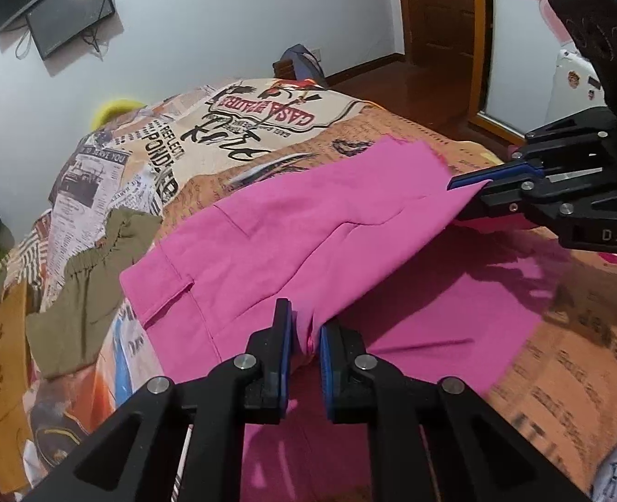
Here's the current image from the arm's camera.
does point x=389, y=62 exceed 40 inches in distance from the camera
Yes.

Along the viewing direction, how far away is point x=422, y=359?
About 4.9 inches.

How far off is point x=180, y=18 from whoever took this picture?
About 36.3 inches.

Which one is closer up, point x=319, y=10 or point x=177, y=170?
Point x=177, y=170.

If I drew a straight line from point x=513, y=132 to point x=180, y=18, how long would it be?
About 67.6 inches.

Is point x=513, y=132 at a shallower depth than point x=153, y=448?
No.

